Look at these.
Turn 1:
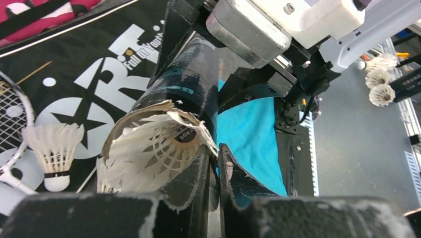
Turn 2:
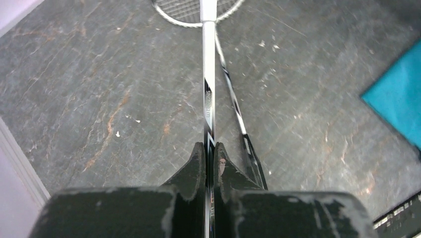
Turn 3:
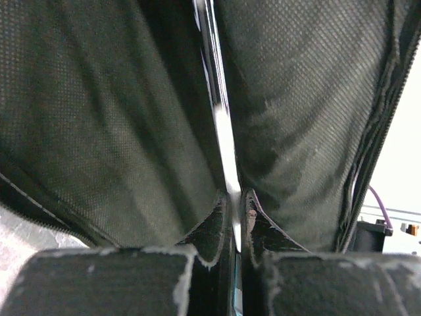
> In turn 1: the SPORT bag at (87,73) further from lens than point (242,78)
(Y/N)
Y
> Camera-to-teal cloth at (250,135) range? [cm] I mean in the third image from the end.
46.2 cm
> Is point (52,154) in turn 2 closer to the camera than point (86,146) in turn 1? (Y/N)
N
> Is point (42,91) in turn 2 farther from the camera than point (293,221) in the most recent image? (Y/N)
Y
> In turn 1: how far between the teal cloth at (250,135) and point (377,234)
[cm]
43.6 cm
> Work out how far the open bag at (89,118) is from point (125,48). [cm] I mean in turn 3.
4.4 cm
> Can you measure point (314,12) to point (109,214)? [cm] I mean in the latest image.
15.6 cm
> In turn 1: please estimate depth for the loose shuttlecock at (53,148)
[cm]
29.6 cm
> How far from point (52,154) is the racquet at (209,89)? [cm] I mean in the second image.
44.3 cm
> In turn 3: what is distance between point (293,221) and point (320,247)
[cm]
3.1 cm
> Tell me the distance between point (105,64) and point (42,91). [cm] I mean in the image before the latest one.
14.3 cm
